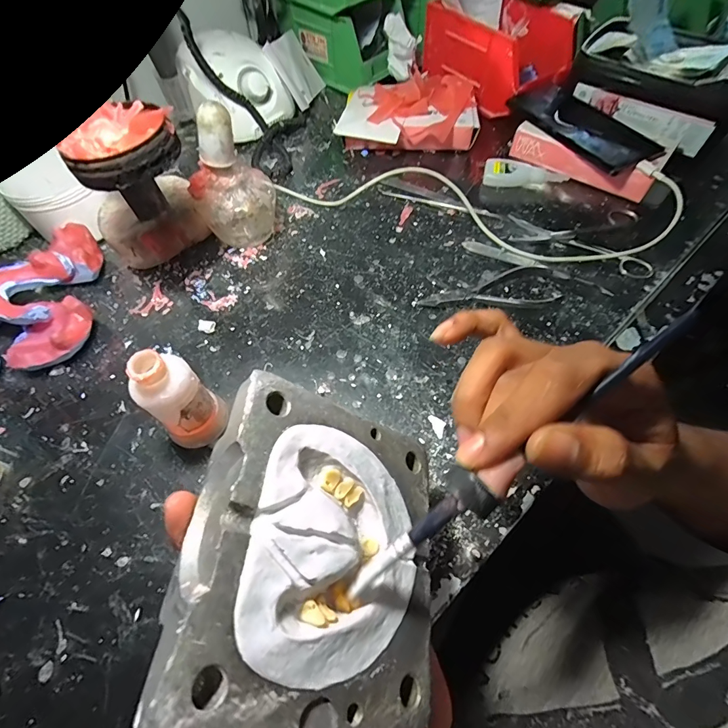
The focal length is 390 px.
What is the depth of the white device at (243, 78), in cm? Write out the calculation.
Opposite edges: (195, 34), (260, 137)
True size across the view ≈ 15.3 cm
Apparent size = √((260 - 195)² + (137 - 34)²) = 122 px
Depth = focal length · true size / apparent size = 390 · 15.3 / 122 = 48.9 cm
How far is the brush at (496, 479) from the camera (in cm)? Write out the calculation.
Opposite edges: (347, 597), (697, 311)
True size across the view ≈ 17.4 cm
Apparent size = √((697 - 347)² + (597 - 311)²) = 452 px
Depth = focal length · true size / apparent size = 390 · 17.4 / 452 = 15.0 cm
